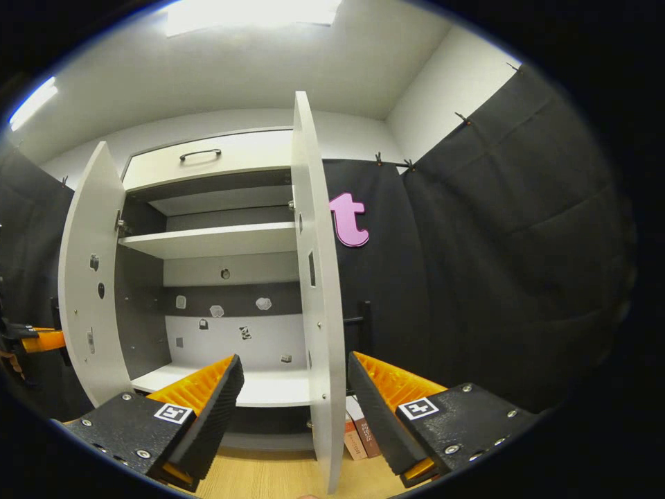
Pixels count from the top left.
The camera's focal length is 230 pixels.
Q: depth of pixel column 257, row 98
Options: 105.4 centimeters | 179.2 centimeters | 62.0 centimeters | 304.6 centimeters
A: 179.2 centimeters
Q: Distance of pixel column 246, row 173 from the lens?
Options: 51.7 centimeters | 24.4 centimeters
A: 51.7 centimeters
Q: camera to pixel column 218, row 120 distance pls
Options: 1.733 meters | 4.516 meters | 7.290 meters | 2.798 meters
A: 1.733 meters
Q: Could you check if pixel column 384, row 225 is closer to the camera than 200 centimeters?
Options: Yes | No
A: Yes
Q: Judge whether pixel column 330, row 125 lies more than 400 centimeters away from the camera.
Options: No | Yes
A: No
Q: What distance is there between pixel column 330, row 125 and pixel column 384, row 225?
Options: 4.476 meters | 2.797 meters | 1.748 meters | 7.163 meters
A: 1.748 meters
